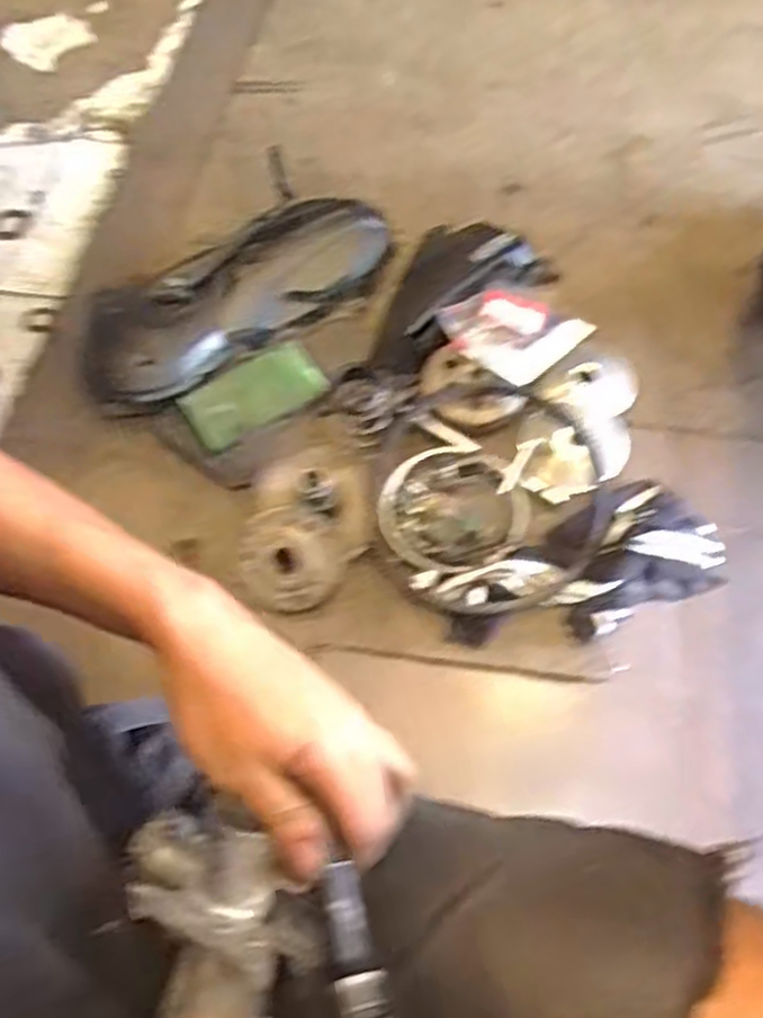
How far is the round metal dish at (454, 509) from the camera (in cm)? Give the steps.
Edge pixels: (375, 511), (533, 511)
Real span ≈ 17.4 cm
Apparent span = 533 − 375 = 158 px
Focal length ≈ 820 px
Depth = focal length × real span / apparent span = 820 × 17.4 / 158 = 90.3 cm
